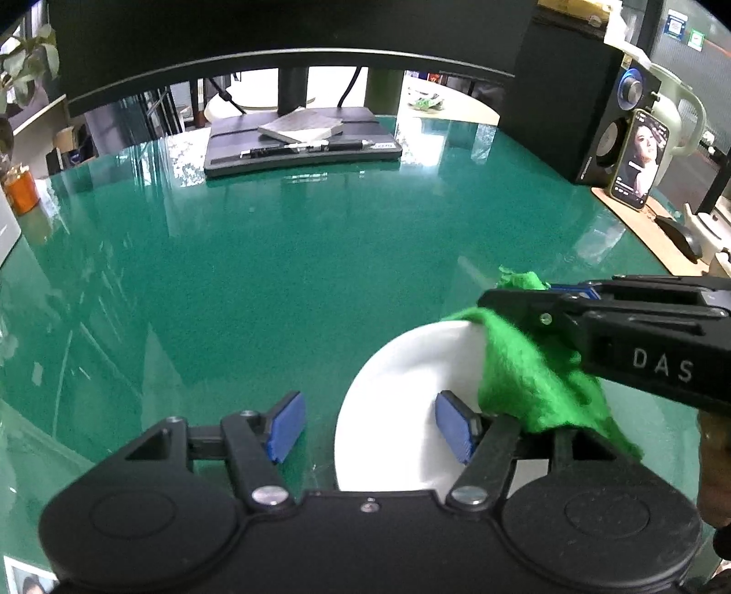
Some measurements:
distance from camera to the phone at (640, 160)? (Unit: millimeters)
I'd say 367 millimeters.
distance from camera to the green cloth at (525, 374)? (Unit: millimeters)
I'd say 109 millimeters.
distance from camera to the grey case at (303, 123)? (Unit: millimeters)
I'd say 370 millimeters.
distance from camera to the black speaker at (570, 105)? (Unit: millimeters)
I'd say 372 millimeters.
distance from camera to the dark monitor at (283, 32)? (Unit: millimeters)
I'd say 248 millimeters.
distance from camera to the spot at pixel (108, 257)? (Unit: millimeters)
I'd say 231 millimeters.
